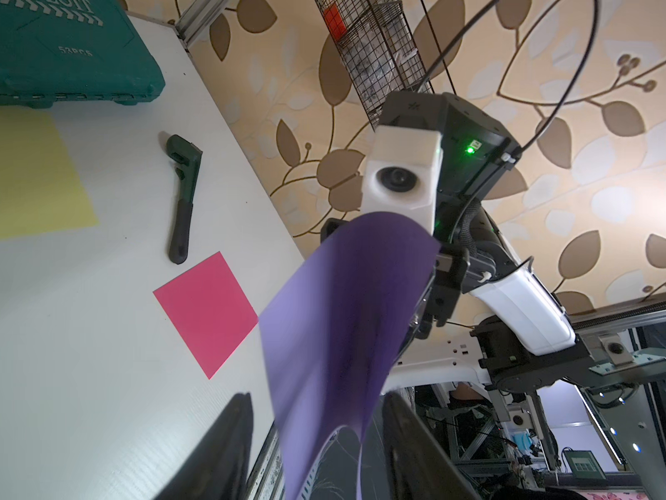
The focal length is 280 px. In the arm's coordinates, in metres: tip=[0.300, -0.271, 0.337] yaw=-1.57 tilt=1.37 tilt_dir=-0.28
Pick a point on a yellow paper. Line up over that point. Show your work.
Yellow paper: at (1, 186)
Going straight down, the gripper lands at: (7, 481)
Gap right in the picture ≈ -0.143 m
Gap up in the picture ≈ 0.218 m
Picture right, in the arm's axes = (cos(yaw), sin(yaw)) = (cos(-1.57), sin(-1.57)) = (0.001, -1.000)
Picture up, in the arm's axes = (-sin(yaw), cos(yaw)) = (1.000, 0.001)
Move = gap right * picture right + gap up * picture up = -0.143 * (0.001, -1.000) + 0.218 * (1.000, 0.001) = (0.218, 0.143) m
Goal = tip + move = (0.300, -0.271) + (0.218, 0.143) = (0.518, -0.128) m
Distance to move = sqrt(0.218^2 + 0.143^2) = 0.261 m
Lined up already (within 0.02 m)? 0.261 >= 0.02, so no
